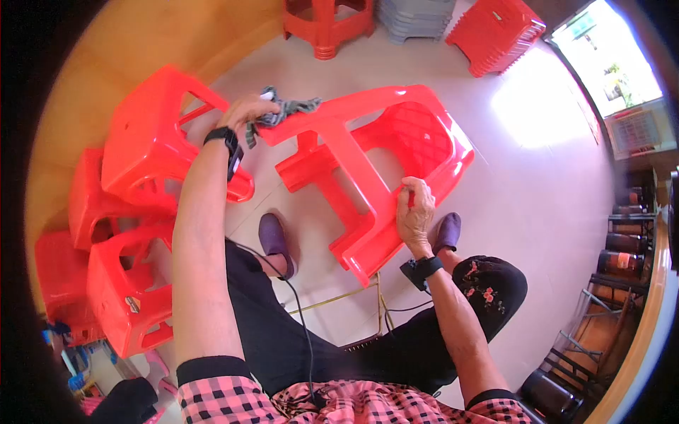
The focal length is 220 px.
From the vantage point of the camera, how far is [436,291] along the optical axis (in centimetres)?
35.6

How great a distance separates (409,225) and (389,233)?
4.5cm

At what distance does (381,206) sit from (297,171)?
0.41m

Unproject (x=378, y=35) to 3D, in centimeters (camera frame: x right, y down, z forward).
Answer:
(12.1, -99.1, 83.7)

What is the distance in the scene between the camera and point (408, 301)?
698 millimetres

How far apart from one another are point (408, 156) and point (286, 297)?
686 mm

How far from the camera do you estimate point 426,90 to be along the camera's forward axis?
0.51m

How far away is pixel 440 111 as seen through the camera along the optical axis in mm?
504

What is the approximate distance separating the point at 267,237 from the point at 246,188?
206mm

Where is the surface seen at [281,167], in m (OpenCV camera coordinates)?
(-0.242, -0.177, 0.669)

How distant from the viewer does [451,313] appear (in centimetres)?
32.2

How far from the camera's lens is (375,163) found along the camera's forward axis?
2.562 ft

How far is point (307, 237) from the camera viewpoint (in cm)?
74.7

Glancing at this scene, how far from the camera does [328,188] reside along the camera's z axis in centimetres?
73.2

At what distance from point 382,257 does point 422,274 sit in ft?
0.27

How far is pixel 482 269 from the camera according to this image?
0.40 metres

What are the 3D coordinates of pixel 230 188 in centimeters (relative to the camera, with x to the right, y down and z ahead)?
(-45.7, -12.1, 69.7)
